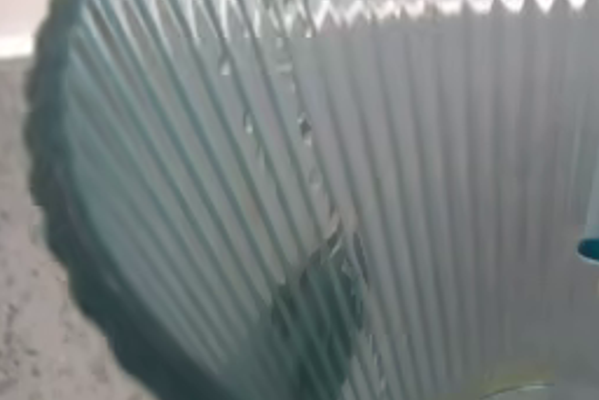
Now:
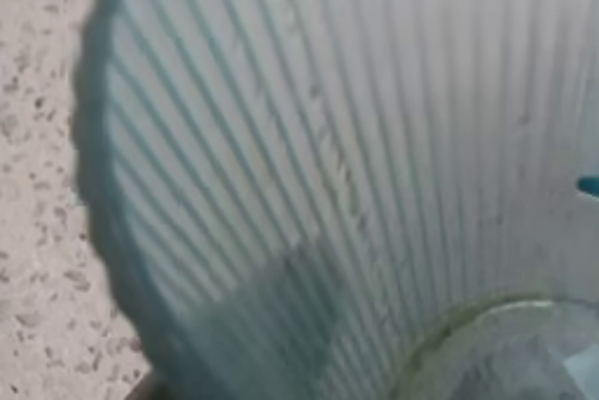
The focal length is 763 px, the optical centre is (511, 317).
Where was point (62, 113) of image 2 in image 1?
hidden
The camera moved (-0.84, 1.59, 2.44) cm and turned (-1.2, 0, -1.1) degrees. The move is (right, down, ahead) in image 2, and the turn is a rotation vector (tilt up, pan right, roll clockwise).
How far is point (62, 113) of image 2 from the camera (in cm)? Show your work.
Match in image 1: hidden, so can't triangulate
Depth by eye ≈ 18.0 cm
